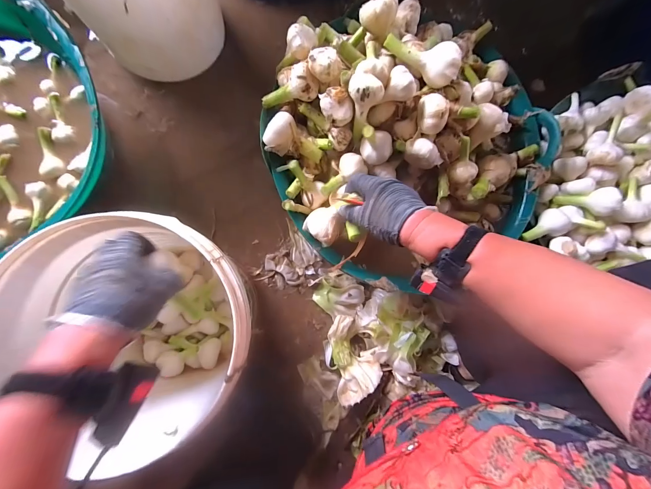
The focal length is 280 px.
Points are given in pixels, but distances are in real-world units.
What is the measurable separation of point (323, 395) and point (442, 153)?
526 mm

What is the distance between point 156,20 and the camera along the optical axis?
47.7 cm

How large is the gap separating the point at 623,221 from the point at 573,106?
235 millimetres

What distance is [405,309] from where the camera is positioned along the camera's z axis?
1.902ft

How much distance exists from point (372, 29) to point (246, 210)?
411mm

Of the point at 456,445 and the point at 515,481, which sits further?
the point at 456,445

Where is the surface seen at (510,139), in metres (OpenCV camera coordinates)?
(0.363, -0.204, 0.553)

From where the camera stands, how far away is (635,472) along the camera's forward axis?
0.511 feet

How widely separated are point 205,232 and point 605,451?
631mm

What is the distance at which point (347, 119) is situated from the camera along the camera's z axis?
412 millimetres

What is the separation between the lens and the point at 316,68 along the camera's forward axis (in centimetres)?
39.9

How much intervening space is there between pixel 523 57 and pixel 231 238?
86.1 centimetres

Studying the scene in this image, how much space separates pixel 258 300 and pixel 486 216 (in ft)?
1.602

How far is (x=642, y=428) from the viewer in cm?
19.6

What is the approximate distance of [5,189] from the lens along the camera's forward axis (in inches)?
19.83

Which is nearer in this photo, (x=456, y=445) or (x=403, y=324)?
(x=456, y=445)

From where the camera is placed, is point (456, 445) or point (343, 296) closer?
point (456, 445)

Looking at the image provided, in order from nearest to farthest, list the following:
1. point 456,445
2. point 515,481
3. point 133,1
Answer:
point 515,481, point 456,445, point 133,1

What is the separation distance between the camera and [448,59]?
0.396 metres

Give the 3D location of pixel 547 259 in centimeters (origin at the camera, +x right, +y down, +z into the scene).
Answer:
(20.4, 1.4, 25.9)

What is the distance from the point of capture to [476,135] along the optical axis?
47.2 cm

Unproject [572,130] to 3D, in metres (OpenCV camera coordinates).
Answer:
(0.465, -0.213, 0.531)

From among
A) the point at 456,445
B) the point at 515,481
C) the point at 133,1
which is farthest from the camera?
the point at 133,1
